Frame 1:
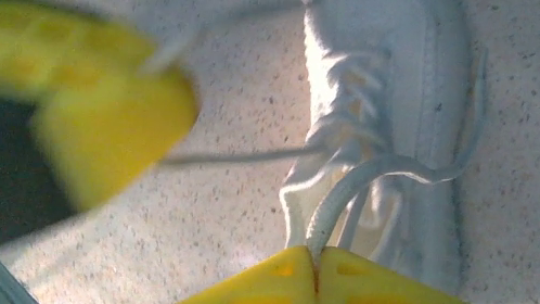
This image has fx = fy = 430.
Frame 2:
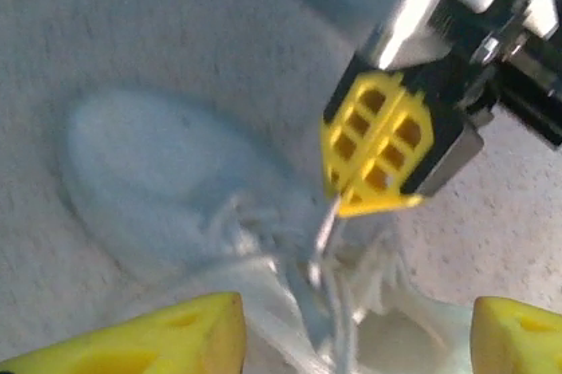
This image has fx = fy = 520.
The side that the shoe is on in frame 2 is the left.
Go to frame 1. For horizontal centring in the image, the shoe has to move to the left.
